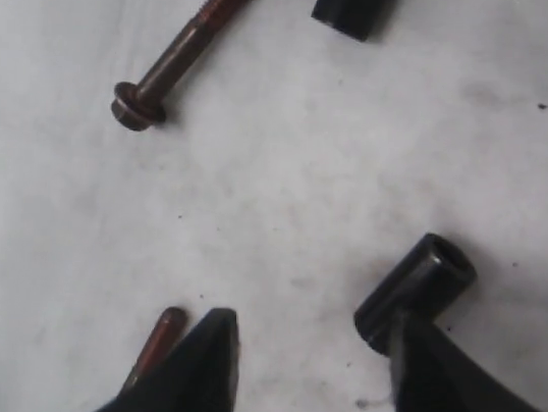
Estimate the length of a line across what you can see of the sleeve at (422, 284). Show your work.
True span ≈ 3.8 cm
Endpoints: (366, 341), (459, 248)
Span in the image = √((459 − 366)² + (341 − 248)²) = 132 px
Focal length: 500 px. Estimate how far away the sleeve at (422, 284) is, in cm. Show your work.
Depth = focal length × true span ÷ span in the image = 500 × 3.8 ÷ 132 = 14.4 cm
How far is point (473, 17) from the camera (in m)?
0.14
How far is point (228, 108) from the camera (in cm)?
18.0
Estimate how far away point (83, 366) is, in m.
0.23
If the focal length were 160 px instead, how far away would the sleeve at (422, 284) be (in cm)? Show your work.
Depth = focal length × true span ÷ span in the image = 160 × 3.8 ÷ 132 = 4.6 cm
